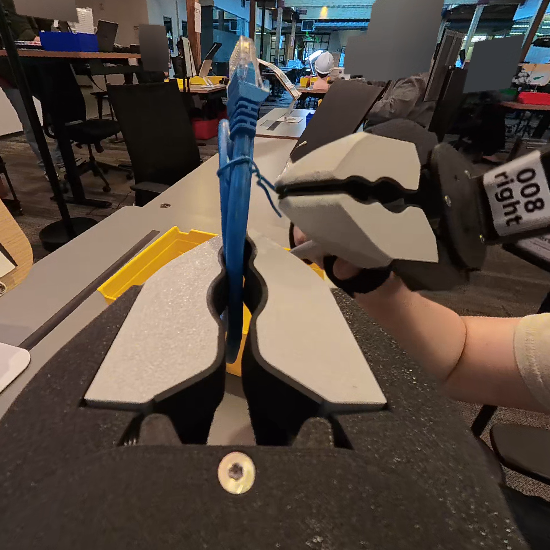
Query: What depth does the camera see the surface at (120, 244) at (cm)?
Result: 69.0
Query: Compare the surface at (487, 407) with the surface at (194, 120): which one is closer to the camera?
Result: surface at (487, 407)
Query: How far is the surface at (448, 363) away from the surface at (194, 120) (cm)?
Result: 501.4
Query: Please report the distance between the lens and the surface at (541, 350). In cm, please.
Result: 34.3
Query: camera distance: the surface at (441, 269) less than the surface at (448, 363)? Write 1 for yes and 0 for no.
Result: 1
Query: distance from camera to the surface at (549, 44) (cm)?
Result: 422.2
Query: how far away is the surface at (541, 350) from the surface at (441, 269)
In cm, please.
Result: 26.4
